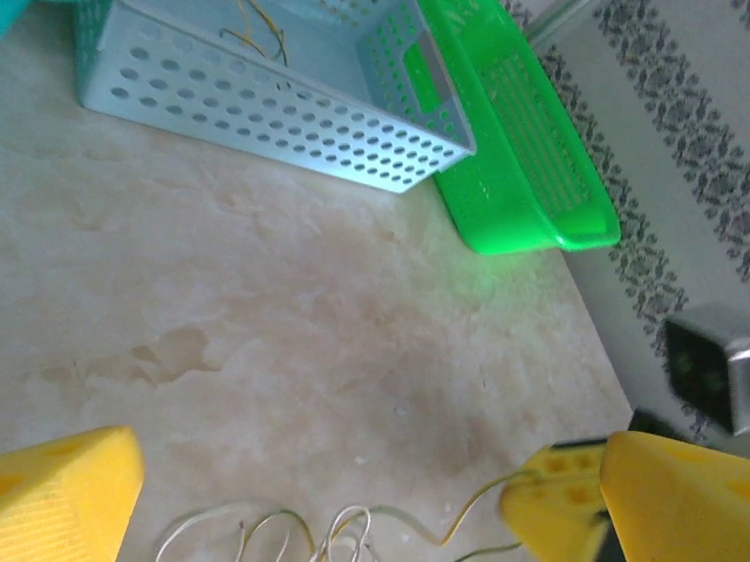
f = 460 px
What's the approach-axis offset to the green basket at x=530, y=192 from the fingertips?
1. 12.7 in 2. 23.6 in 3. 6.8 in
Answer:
1
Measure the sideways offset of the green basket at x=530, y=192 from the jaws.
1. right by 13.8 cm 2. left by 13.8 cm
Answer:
1
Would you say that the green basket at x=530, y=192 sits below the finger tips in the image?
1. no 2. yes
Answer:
1
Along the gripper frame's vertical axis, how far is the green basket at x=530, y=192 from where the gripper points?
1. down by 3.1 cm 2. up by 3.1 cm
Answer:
1
